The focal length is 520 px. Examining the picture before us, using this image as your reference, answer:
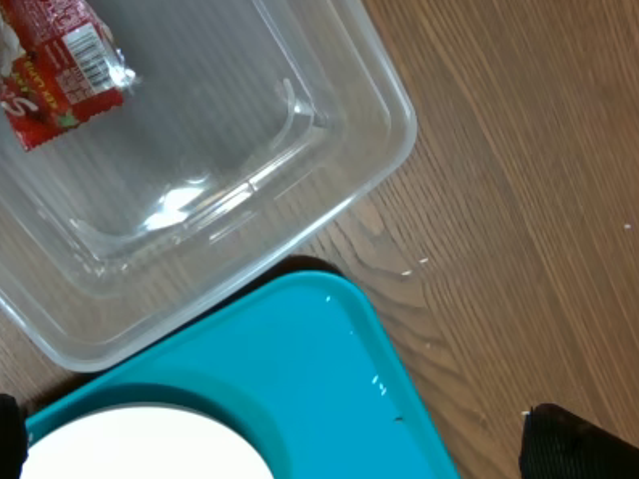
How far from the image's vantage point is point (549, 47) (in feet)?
1.154

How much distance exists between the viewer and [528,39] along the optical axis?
34.7cm

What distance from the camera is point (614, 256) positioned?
0.409 metres

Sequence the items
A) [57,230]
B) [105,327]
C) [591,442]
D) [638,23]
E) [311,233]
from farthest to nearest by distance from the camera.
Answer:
[638,23], [105,327], [57,230], [311,233], [591,442]

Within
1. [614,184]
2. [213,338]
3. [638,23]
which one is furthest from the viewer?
[614,184]

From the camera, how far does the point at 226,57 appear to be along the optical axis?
0.295m

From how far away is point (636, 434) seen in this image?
0.466 m

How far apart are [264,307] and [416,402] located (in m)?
0.135

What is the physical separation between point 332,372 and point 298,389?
0.087ft

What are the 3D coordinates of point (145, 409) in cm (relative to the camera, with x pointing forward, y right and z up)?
(32.0, -11.0, -10.7)

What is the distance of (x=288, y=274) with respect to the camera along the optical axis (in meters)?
0.330

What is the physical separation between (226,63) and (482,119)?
0.559 ft

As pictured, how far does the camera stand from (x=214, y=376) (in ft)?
1.119

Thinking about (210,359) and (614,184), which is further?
(614,184)

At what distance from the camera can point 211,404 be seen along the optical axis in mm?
345

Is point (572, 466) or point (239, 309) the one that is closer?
point (572, 466)

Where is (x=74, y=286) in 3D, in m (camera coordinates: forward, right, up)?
(0.302, -0.147, -0.029)

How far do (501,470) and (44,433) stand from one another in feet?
1.140

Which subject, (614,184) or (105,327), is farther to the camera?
(614,184)

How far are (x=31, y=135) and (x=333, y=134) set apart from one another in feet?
0.555

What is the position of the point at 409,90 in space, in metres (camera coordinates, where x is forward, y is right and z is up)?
(0.332, 0.055, 0.093)

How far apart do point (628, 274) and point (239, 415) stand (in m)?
0.312

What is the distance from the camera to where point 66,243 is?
295mm
